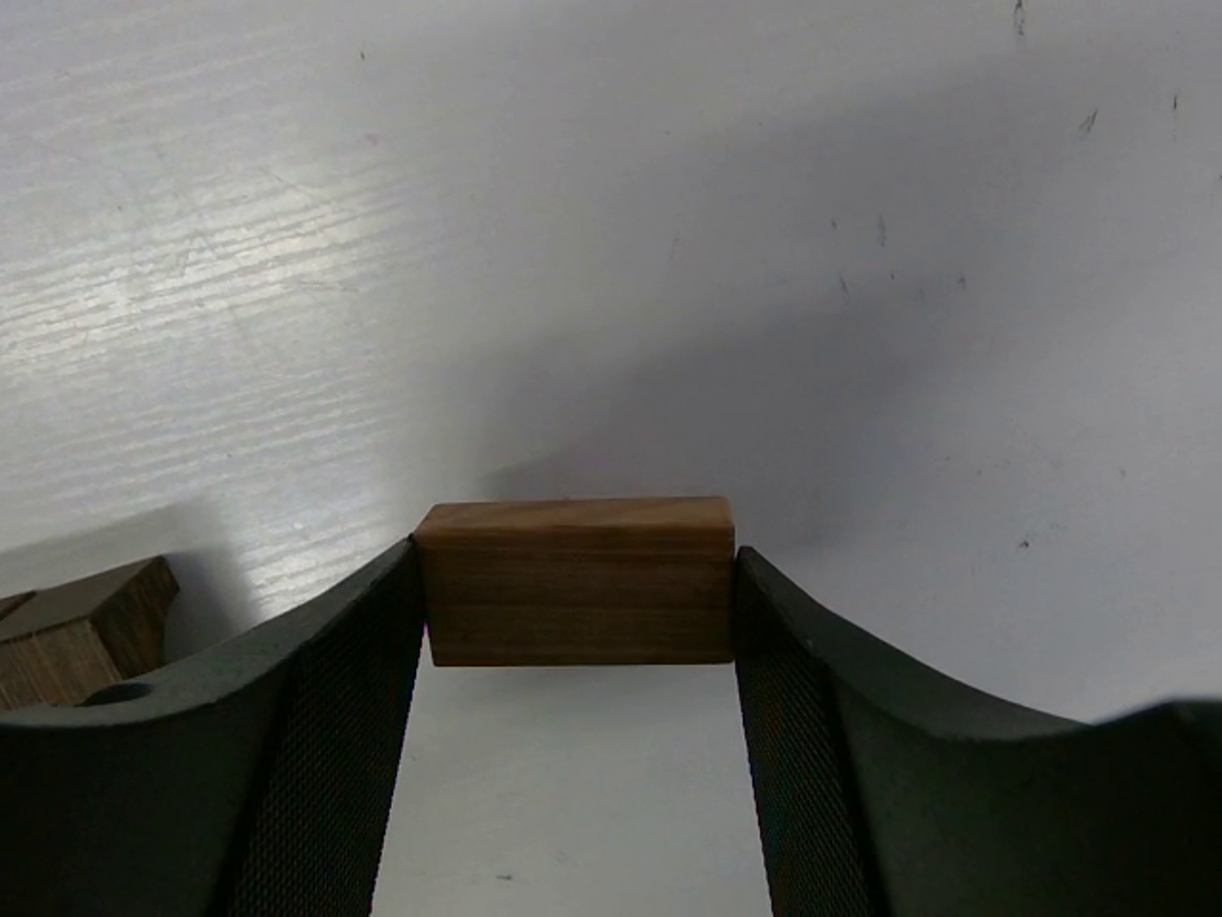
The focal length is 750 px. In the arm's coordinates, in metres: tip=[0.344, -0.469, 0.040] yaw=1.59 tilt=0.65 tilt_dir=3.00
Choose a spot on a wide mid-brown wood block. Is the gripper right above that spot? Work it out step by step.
Wide mid-brown wood block: at (575, 581)
Where the gripper would land: (578, 552)
Offset right in the picture ≈ -0.001 m
Offset up in the picture ≈ -0.001 m
Picture right, in the arm's axes = (cos(yaw), sin(yaw)) = (cos(1.59), sin(1.59)) = (-0.019, 1.000)
Picture up, in the arm's axes = (-sin(yaw), cos(yaw)) = (-1.000, -0.019)
Move = offset right × picture right + offset up × picture up = -0.001 × (-0.019, 1.000) + (-0.001) × (-1.000, -0.019) = (0.001, -0.001) m
Target = tip + move = (0.344, -0.469) + (0.001, -0.001) = (0.345, -0.470) m
Distance to move = √(0.001² + (-0.001)²) = 0.001 m
Lined up (within 0.02 m)? 0.001 < 0.02, so yes
